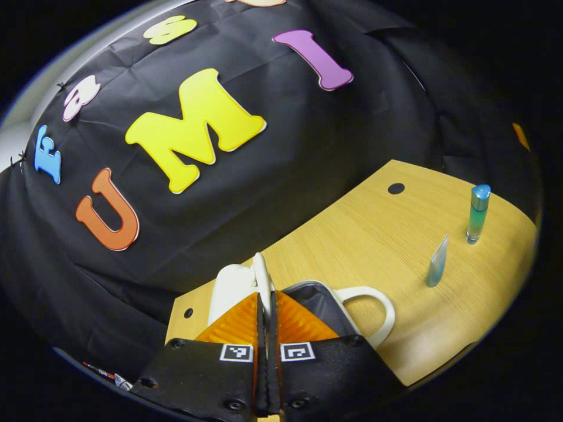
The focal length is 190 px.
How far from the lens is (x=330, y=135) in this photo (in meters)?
0.554

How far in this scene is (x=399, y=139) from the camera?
0.607m

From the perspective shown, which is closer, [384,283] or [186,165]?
[384,283]

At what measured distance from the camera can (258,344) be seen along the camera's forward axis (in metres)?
0.071

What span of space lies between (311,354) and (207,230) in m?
0.591

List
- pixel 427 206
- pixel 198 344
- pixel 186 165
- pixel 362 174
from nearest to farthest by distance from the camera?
pixel 198 344 → pixel 427 206 → pixel 186 165 → pixel 362 174

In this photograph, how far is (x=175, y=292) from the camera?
2.137 ft

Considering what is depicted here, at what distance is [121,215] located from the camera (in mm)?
496

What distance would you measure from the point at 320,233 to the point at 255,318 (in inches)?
18.02

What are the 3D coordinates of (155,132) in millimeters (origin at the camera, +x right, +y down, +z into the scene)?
(-379, -281, 433)

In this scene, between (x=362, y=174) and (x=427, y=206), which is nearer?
(x=427, y=206)

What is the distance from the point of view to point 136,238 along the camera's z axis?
0.537m

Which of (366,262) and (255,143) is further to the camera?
(255,143)

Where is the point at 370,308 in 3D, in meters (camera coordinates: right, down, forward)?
(0.168, 0.201, 0.274)

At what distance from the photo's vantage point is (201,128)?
1.530ft

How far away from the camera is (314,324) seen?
0.296 ft

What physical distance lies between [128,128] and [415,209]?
88.8cm

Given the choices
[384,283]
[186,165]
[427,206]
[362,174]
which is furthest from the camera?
[362,174]

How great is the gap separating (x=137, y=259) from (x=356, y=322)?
0.771 metres

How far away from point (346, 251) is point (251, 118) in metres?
0.490

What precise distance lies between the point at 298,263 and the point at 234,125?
48.1 centimetres

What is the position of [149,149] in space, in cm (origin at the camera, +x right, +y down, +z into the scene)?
(-40.0, -22.2, 44.5)

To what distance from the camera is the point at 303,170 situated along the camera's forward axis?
0.586 meters
